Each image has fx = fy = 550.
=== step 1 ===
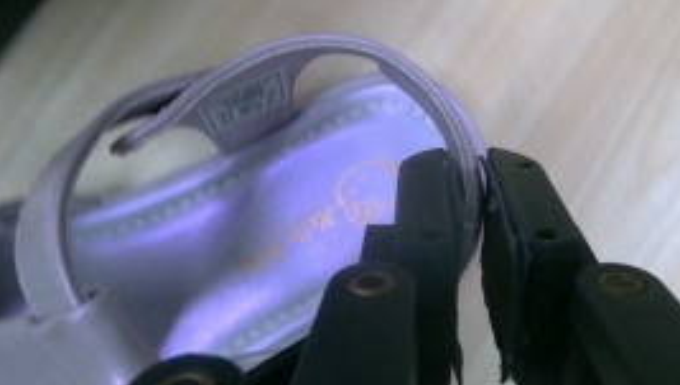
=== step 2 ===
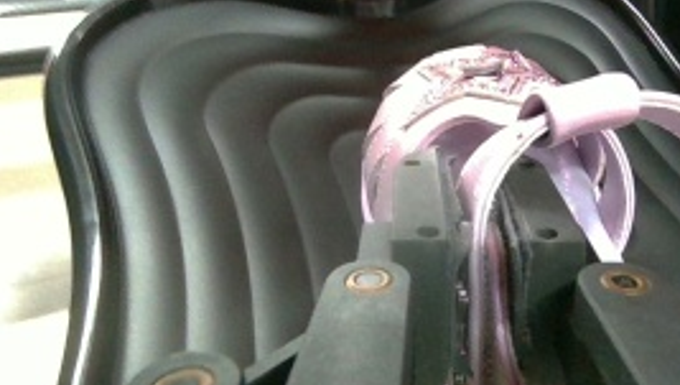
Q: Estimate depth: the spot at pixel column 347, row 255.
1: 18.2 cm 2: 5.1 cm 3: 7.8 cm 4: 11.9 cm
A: 1: 18.2 cm
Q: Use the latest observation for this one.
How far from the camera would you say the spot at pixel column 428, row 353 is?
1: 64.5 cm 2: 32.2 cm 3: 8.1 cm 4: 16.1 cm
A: 3: 8.1 cm
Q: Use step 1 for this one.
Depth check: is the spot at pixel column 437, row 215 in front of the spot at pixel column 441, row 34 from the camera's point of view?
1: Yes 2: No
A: 1: Yes
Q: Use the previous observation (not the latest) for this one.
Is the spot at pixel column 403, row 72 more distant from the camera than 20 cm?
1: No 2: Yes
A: 1: No
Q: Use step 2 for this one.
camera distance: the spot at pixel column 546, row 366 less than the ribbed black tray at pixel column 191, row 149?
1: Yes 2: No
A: 1: Yes
